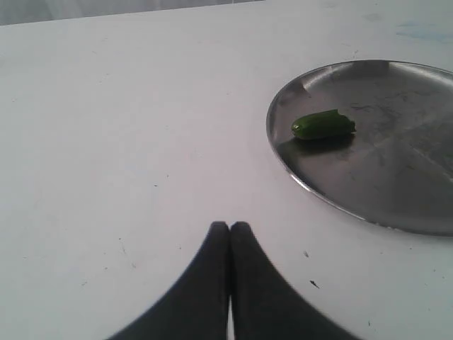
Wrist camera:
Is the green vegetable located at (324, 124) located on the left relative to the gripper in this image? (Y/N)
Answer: N.
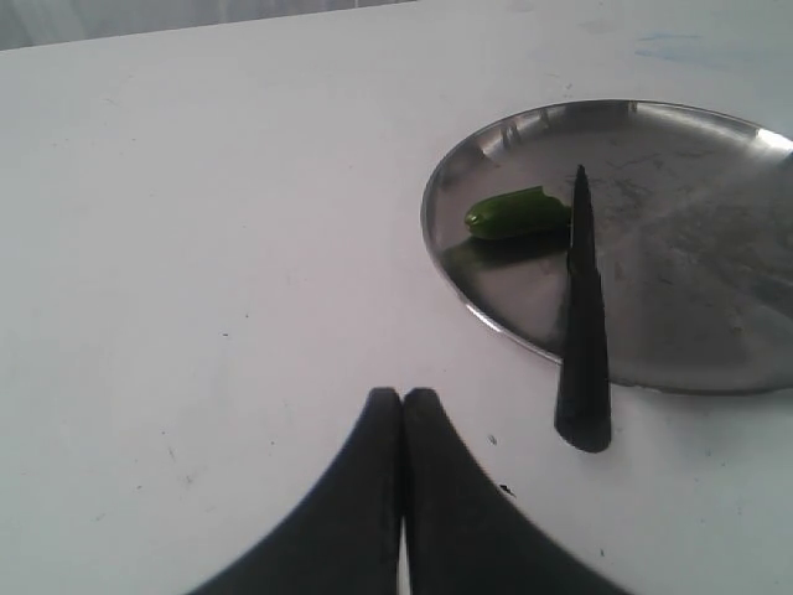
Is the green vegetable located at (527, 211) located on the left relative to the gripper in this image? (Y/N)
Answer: N.
